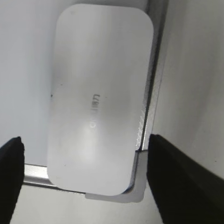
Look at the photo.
[request] Can you see if the eraser at (100, 98) is left of the fingertips?
[reply] nope
[request] What is the vertical displacement of the grey corner cap at (138, 191) from the gripper axis in the end effector's frame, in mm?
[reply] 70 down
[request] how far left or right do the fingers have to go to be in line with the grey corner cap at (138, 191)
I need it in mm.
[reply] 44 to the right
[request] In the direction the gripper is pointing, how far off is the eraser at (100, 98), in mm? Just the number.
[reply] 51
[request] gripper pushed 30 mm where it points... still short of the grey corner cap at (138, 191)?
[reply] yep
